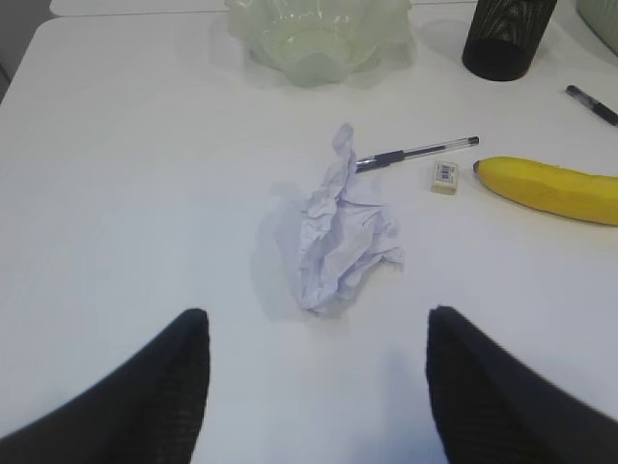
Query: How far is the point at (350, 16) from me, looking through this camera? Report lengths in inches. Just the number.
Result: 24.9
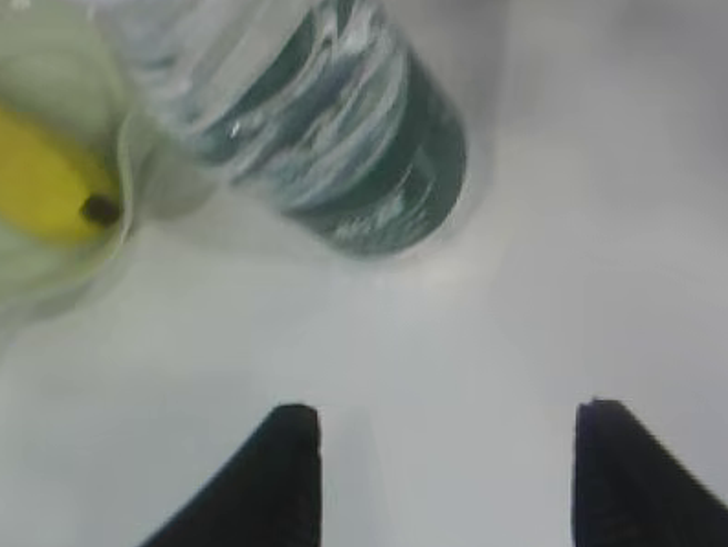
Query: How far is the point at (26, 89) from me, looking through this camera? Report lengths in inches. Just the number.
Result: 15.4
